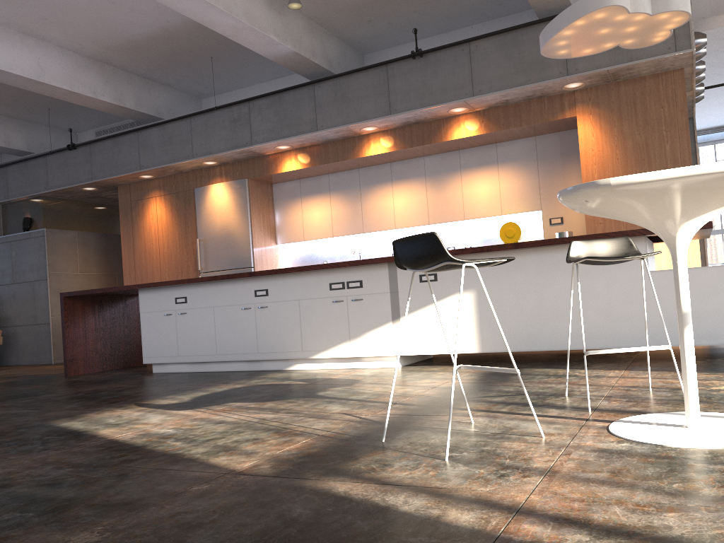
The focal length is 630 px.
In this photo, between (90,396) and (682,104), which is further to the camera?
(682,104)

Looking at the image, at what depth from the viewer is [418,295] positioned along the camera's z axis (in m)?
5.33

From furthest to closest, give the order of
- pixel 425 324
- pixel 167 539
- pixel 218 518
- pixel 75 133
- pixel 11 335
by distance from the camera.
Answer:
pixel 75 133
pixel 11 335
pixel 425 324
pixel 218 518
pixel 167 539

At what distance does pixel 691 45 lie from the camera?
230 inches

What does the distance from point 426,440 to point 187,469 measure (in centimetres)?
94

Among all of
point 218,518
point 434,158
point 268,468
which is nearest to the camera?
point 218,518

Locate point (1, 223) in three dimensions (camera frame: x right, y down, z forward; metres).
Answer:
(-6.53, -1.03, 10.54)

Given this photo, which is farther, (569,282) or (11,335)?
(11,335)

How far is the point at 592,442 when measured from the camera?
231cm

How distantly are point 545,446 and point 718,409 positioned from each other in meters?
0.96

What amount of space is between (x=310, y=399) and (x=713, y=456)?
8.14 ft

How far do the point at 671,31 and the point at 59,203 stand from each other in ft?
30.8

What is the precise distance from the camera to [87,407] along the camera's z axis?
435 cm

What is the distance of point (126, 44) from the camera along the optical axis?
25.2 ft

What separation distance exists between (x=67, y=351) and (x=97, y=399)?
8.98ft

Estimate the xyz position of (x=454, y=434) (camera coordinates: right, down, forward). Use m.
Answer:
(0.28, 0.63, 2.63)

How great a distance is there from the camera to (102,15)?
6.93 meters

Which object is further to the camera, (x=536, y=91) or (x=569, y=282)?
(x=536, y=91)

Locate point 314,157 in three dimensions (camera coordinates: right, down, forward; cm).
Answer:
(-97, -169, 827)

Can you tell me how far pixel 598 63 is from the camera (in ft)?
20.4

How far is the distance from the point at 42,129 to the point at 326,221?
216 inches

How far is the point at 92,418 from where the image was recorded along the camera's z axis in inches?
150

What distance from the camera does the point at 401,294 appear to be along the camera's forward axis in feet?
17.7
